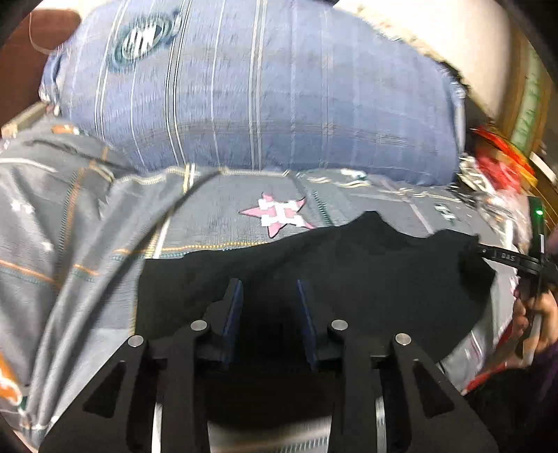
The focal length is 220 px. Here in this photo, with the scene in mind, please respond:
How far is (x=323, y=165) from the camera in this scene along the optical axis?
0.456 m

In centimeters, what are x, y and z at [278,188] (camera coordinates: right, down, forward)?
(1.6, -6.5, 34.7)

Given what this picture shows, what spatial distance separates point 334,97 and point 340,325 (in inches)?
17.82

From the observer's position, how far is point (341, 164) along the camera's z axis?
465 millimetres

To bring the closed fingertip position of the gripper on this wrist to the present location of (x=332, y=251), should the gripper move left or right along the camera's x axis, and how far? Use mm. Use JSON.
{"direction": "right", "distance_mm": 66}

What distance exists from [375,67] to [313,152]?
287 mm

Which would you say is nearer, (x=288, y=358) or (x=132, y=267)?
(x=288, y=358)

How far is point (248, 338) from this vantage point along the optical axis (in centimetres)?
14.1

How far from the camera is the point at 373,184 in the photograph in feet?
1.413

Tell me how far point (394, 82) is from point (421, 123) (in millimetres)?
153

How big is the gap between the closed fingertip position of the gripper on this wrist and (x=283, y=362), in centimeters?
5.9

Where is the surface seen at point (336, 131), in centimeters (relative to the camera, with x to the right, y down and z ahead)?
(14.6, -20.8, 41.4)

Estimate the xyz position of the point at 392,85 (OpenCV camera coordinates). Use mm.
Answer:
(315, -364, 388)

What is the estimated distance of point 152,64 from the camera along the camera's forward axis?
265mm

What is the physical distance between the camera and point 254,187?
340mm

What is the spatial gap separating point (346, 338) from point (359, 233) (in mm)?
192

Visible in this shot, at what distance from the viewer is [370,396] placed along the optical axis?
0.041 m

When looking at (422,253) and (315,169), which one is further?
(315,169)

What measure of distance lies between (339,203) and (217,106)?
274 millimetres

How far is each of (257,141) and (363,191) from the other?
0.749 feet

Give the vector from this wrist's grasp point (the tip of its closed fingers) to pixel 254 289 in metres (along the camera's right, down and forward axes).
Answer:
(-0.012, 0.016, 0.043)

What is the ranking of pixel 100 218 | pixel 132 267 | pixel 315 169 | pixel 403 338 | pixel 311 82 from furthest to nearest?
1. pixel 315 169
2. pixel 311 82
3. pixel 100 218
4. pixel 132 267
5. pixel 403 338

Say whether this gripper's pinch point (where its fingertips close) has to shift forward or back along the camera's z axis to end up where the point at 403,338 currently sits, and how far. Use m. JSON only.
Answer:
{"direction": "back", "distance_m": 0.068}

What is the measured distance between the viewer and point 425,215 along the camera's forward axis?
35.3 cm

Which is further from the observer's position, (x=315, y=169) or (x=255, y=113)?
(x=315, y=169)

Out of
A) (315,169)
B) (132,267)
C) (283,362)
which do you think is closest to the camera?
(283,362)

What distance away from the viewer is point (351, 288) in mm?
181
